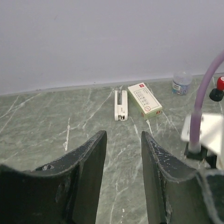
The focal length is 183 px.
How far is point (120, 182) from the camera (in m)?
0.411
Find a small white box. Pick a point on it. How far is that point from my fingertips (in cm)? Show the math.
Where the fingertips would meet: at (132, 136), depth ≈ 14.9 cm
Small white box: at (144, 99), depth ≈ 52.6 cm
Forward = object depth - fingertip depth = 52.6 - 14.9 = 37.7 cm
Right of the fingertips ≈ 3.8 cm
Down from the fingertips ≈ -5.9 cm
Total distance = √(forward² + right² + down²) = √(37.7² + 3.8² + (-5.9)²) = 38.3 cm
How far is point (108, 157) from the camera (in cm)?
45.0
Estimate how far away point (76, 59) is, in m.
0.555
